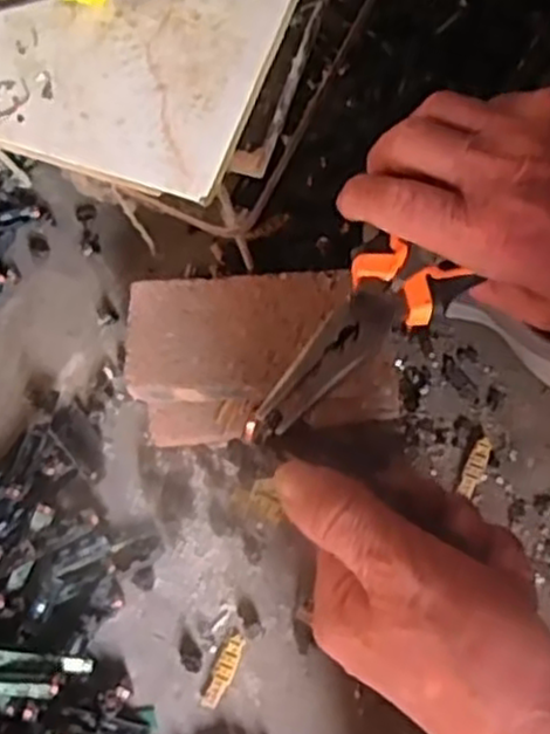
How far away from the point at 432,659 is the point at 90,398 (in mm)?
587

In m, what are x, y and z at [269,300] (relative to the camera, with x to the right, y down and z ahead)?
(-0.004, -0.056, 0.688)

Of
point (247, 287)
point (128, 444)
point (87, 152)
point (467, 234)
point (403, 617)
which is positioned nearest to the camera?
point (403, 617)

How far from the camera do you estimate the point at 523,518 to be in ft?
2.31

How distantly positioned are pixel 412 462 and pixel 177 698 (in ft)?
0.91

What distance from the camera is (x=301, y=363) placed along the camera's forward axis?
1.011 ft

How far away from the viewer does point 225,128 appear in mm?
348

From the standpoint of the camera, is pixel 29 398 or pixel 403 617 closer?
pixel 403 617

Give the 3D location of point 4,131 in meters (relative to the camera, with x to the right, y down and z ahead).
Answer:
(-0.117, -0.102, 0.357)

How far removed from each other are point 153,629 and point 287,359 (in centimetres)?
25.9

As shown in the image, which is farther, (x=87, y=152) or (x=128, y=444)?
(x=128, y=444)

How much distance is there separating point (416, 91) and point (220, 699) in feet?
1.85

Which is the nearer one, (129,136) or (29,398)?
(129,136)

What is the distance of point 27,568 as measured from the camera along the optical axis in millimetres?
737

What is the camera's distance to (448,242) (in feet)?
1.02

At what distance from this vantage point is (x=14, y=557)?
71.2cm

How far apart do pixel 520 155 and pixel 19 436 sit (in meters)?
0.59

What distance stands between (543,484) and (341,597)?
1.613 ft

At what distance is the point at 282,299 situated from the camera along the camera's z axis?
68.5 cm

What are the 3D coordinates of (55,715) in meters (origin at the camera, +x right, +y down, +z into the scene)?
(-0.172, 0.272, 0.676)

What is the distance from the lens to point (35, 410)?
0.77m

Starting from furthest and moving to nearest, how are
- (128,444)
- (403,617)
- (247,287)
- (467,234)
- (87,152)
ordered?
(128,444)
(247,287)
(87,152)
(467,234)
(403,617)

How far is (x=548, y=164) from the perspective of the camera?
30.1cm
